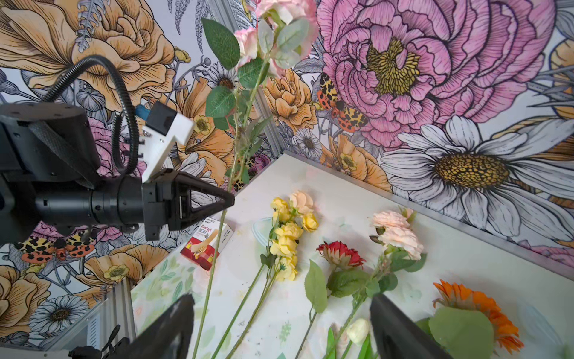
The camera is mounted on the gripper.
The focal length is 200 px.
Operator: Measure how far the orange flower @ column 471, row 304 sits above or below the gripper's centerline in the wrist view.
A. 7.5 inches down
B. 7.5 inches up
Robot: A. 7.5 inches down
Operator: left shift needed to align gripper with the orange flower @ column 471, row 304?
A. No
B. Yes
Robot: A. No
Operator: How far does the arm still need to advance before the fingertips are even with the orange flower @ column 471, row 304?
A. 5.3 inches
B. 2.9 inches
Robot: A. 5.3 inches
